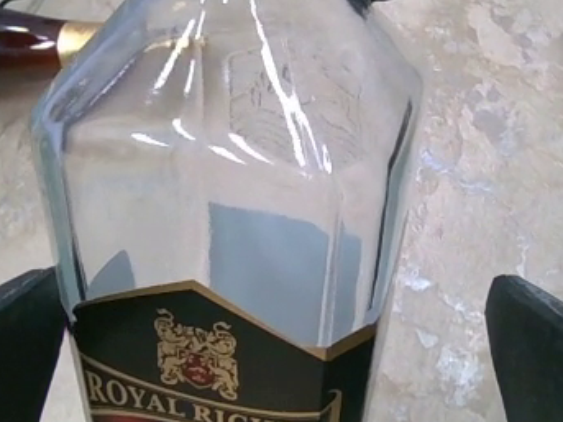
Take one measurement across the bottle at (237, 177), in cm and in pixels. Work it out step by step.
Physical size ≈ 6.2 cm
Edges: (39, 152), (403, 199)
Size in the image = sqrt((403 - 39)^2 + (199 - 152)^2) = 367 px
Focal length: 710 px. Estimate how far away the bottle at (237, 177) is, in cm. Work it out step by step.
Depth = focal length * physical size / size in the image = 710 * 6.2 / 367 = 12.0 cm
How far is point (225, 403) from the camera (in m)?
0.136
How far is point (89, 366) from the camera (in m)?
0.141
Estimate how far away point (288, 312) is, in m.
0.121
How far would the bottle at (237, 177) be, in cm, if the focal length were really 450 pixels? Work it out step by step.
Depth = focal length * physical size / size in the image = 450 * 6.2 / 367 = 7.6 cm
